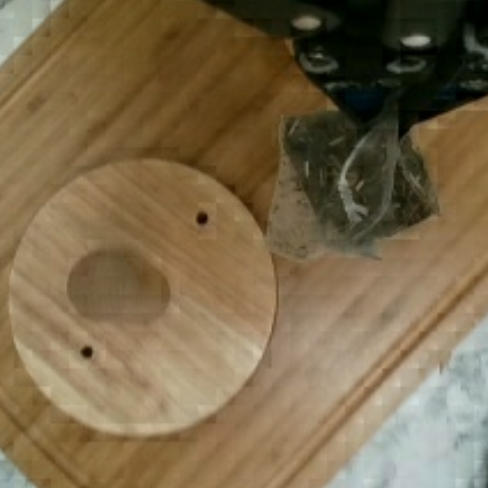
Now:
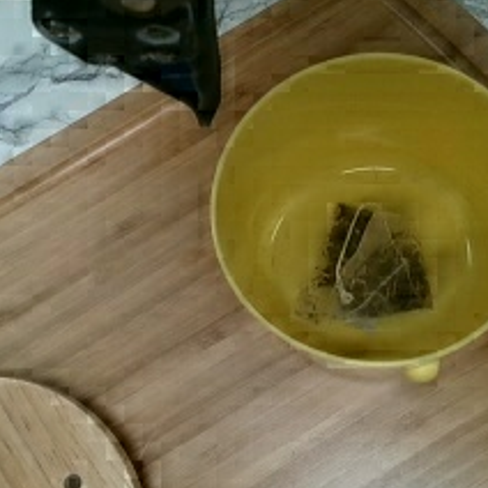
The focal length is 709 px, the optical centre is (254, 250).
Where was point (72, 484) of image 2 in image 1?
[201, 218]
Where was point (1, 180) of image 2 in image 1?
[55, 26]
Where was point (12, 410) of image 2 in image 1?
[139, 182]
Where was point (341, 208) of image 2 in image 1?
out of view
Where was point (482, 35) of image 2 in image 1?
out of view
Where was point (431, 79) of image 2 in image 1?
out of view
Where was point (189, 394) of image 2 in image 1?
[261, 145]
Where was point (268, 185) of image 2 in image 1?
out of view
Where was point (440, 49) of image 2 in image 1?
out of view
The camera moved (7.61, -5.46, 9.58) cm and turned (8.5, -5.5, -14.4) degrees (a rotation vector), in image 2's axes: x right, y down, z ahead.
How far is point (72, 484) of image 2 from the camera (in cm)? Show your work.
In image 1: (201, 218)
Lens distortion: small
Corrected for the turn = (201, 218) rotated by (-8.5, 5.5, 14.4) degrees = (265, 319)
Shift in x = 265 - 72 = 193 px
Pixels from centre = 265 - 254 = 11 px
Depth = (focal length × move right - pixels from centre × move ahead) / shift = (709 × 7.61 - 11 × 9.58) / 193 = (5395.49 - 105.38) / 193 = 5290.11 / 193 = 27.4 cm
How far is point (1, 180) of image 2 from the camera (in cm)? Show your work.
In image 1: (55, 26)
Lens distortion: small
Corrected for the turn = (55, 26) rotated by (-8.5, 5.5, 14.4) degrees = (178, 108)
Shift in x = 178 - 1 = 177 px
Pixels from centre = 178 - 254 = -76 px
Depth = (focal length × move right - pixels from centre × move ahead) / shift = (709 × 7.61 - (-76) × 9.58) / 177 = (5395.49 - (-728.08)) / 177 = 6123.57 / 177 = 34.6 cm
